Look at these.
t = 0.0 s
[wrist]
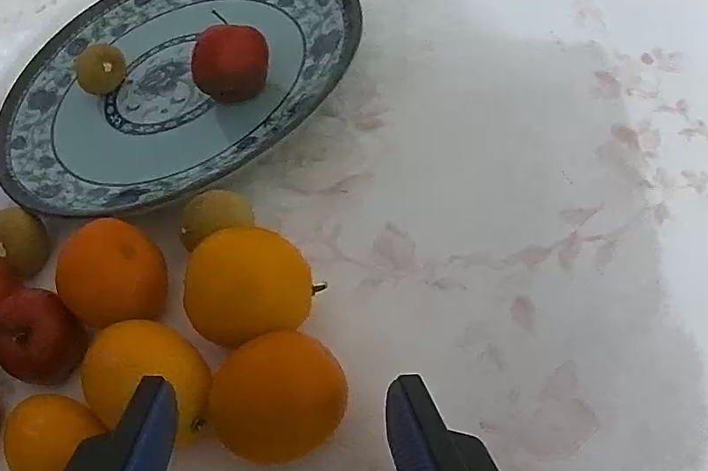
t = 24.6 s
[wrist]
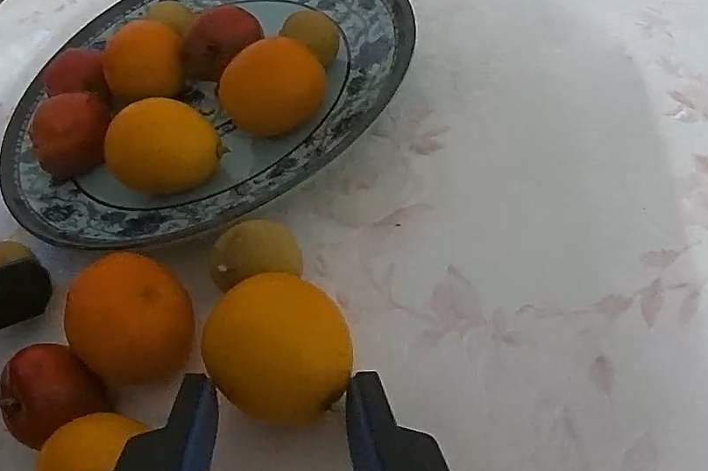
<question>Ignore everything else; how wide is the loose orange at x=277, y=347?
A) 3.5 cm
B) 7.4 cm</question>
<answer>A) 3.5 cm</answer>
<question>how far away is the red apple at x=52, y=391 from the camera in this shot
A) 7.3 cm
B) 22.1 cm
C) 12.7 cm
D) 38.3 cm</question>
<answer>C) 12.7 cm</answer>
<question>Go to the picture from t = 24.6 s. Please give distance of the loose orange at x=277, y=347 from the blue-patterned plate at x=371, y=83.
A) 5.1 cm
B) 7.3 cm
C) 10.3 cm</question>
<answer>C) 10.3 cm</answer>
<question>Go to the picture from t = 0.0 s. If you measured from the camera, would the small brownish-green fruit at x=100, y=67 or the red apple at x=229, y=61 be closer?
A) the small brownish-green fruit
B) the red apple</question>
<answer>B) the red apple</answer>
